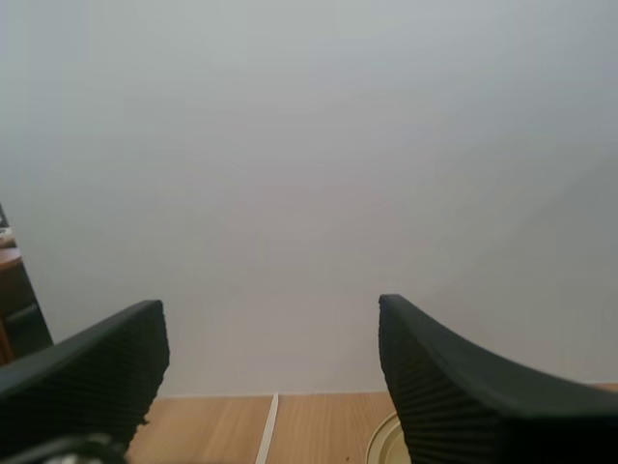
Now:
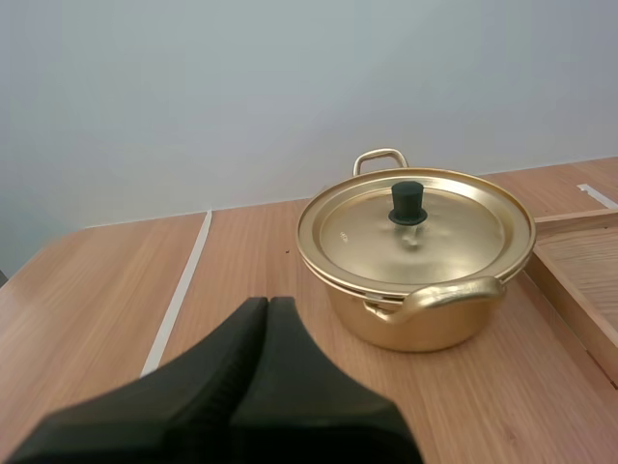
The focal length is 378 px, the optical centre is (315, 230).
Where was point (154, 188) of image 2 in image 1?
[232, 371]
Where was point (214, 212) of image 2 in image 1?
[280, 396]
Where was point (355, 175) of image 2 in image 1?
hidden
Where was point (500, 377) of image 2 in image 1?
out of view
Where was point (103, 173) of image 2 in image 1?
[192, 355]
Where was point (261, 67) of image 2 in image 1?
[335, 287]
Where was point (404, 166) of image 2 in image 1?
hidden
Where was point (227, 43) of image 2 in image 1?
[310, 270]
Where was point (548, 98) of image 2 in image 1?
[587, 324]
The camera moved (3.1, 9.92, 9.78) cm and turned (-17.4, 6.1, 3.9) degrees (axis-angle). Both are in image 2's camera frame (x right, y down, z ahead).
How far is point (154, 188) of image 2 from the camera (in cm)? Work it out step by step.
Match in image 1: (232, 371)
Lens distortion: small
Corrected for the turn = (232, 371) rotated by (17.4, -6.1, -3.9) degrees = (201, 259)
Shift in y = 259 - 188 = 71 px
Pixels from centre = 259 - 230 = 29 px
Depth = (focal length × move down - pixels from centre × move ahead) / shift = (378 × 9.92 - 29 × 9.78) / 71 = (3749.76 - 283.62) / 71 = 3466.14 / 71 = 48.8 cm
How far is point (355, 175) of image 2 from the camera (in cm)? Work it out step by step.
Match in image 1: hidden, so can't triangulate
Depth by eye ≈ 36.0 cm
